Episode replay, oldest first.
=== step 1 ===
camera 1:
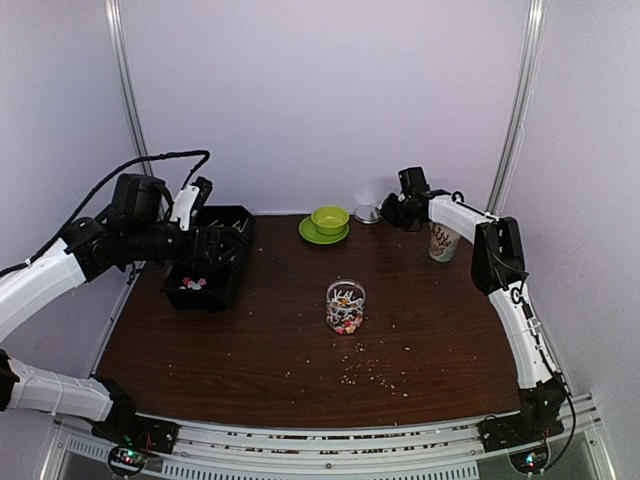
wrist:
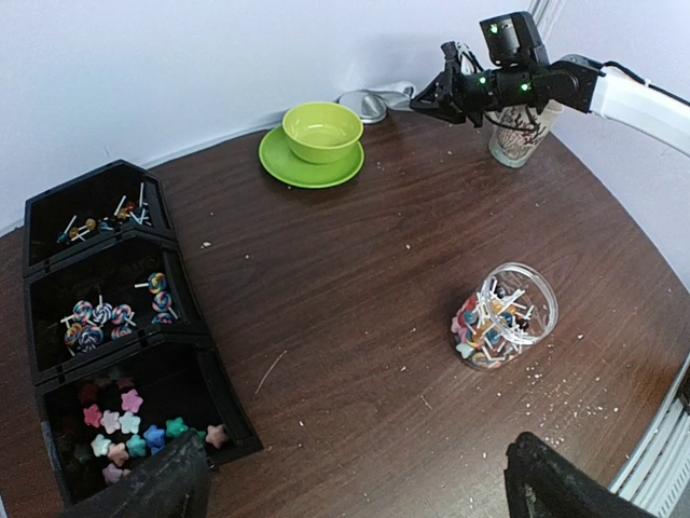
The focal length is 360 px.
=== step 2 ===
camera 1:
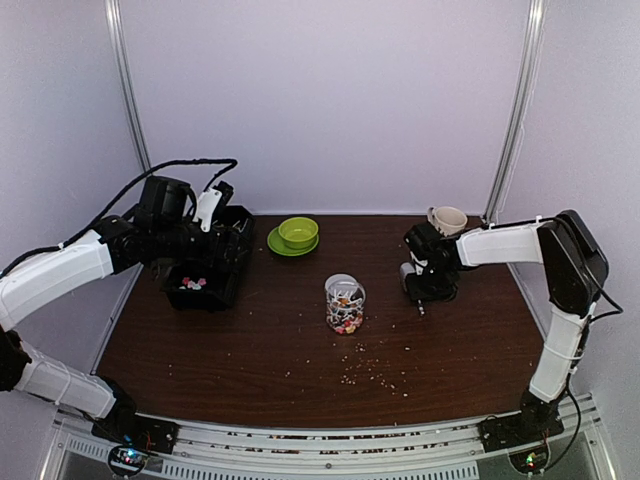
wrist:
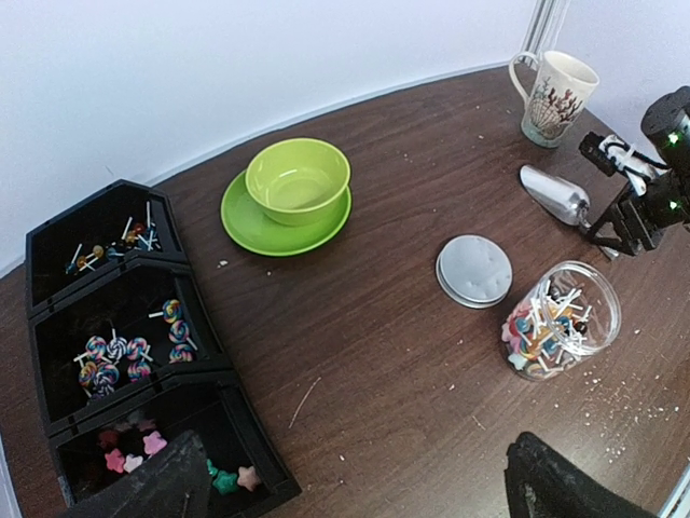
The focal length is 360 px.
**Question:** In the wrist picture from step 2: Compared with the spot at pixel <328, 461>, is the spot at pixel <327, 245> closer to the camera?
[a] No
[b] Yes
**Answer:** a

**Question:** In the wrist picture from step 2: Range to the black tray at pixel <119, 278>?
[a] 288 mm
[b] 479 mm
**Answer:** a

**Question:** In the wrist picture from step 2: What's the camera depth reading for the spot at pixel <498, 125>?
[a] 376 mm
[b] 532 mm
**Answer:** b

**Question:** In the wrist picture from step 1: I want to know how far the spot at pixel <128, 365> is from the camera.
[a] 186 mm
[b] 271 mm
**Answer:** b

